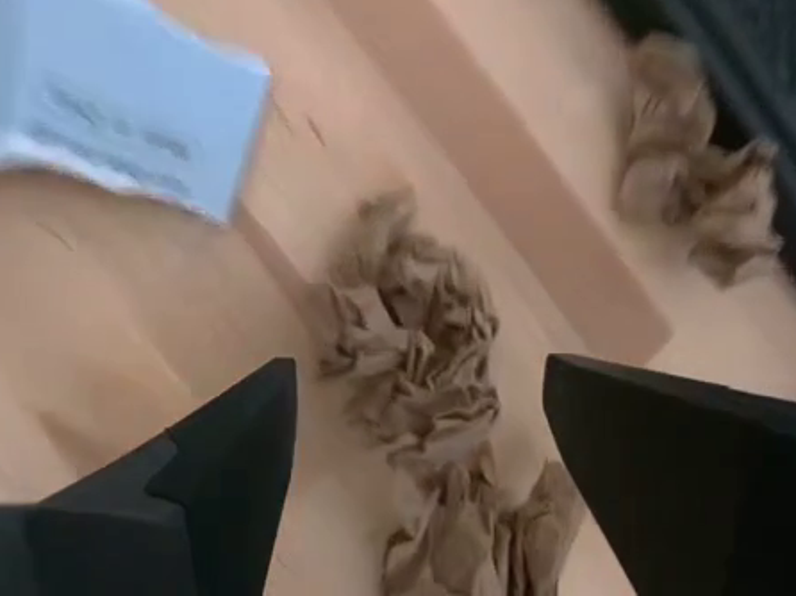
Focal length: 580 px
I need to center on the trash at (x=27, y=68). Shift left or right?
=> Left
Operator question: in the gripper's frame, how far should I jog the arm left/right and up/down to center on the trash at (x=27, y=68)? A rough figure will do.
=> Left by 9 centimeters, up by 5 centimeters
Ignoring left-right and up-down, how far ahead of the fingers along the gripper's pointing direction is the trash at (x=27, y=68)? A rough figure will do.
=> 6 centimeters
